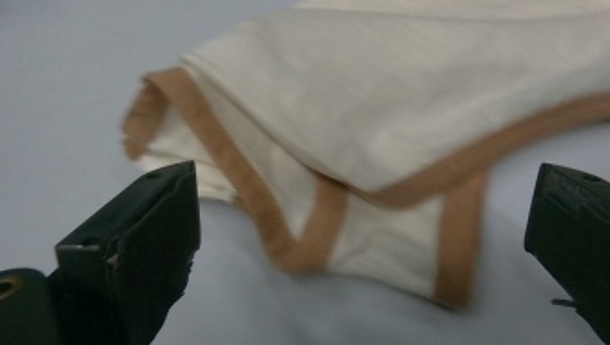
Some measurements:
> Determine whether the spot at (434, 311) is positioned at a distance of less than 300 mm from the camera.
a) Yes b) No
a)
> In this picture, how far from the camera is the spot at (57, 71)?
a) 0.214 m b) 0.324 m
a)
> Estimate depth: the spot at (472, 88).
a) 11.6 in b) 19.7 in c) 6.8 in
c)
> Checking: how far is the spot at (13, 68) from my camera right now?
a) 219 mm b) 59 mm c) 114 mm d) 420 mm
a)
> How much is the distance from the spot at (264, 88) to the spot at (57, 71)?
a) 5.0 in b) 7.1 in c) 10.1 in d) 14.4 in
a)
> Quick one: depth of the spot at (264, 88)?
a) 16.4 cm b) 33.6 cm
a)
